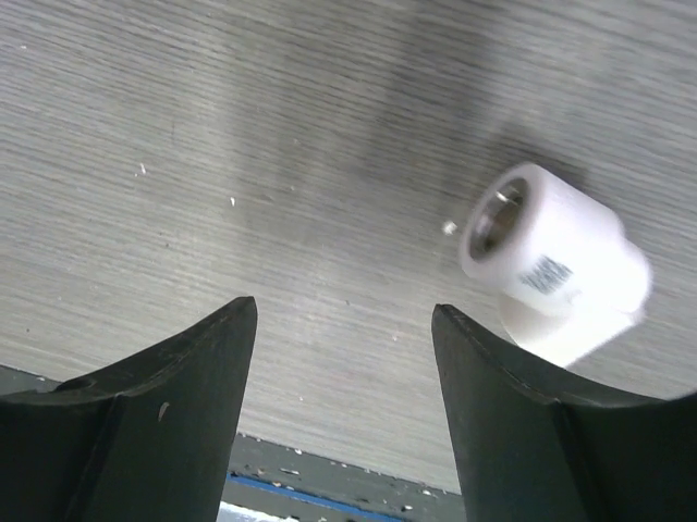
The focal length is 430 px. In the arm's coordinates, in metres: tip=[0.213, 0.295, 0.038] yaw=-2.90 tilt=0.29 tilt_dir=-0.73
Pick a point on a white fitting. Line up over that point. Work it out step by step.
White fitting: at (548, 247)
Going straight down, the gripper lands at: (354, 267)
Offset right in the picture ~ 0.056 m
Offset up in the picture ~ 0.041 m
Picture right, in the arm's axes = (cos(yaw), sin(yaw)) = (cos(-2.90), sin(-2.90)) = (-0.971, -0.239)
Picture up, in the arm's axes = (-sin(yaw), cos(yaw)) = (0.239, -0.971)
Move = offset right * picture right + offset up * picture up = 0.056 * (-0.971, -0.239) + 0.041 * (0.239, -0.971) = (-0.045, -0.053) m
Target = tip + move = (0.213, 0.295) + (-0.045, -0.053) = (0.168, 0.242) m
Distance to move = sqrt((-0.045)**2 + (-0.053)**2) = 0.070 m
Already lined up (within 0.02 m)? 0.070 >= 0.02, so no
